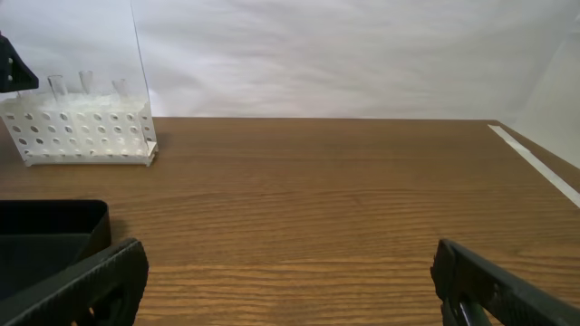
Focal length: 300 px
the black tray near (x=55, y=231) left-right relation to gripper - left
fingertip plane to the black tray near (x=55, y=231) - 143mm
